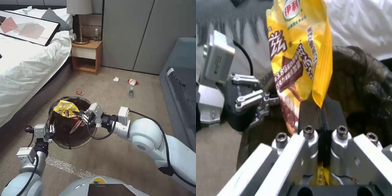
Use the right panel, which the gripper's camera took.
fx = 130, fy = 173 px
the surface at (213, 155) distance to camera: 68.1cm.
depth at the surface at (383, 52): 65.0cm.
the surface at (259, 26) depth (from camera): 53.1cm.
spatial distance the surface at (383, 52) to the surface at (213, 155): 94.3cm.
depth at the surface at (248, 44): 55.7cm.
foreground pick, the surface at (229, 113) vs the surface at (251, 50): The surface at (229, 113).
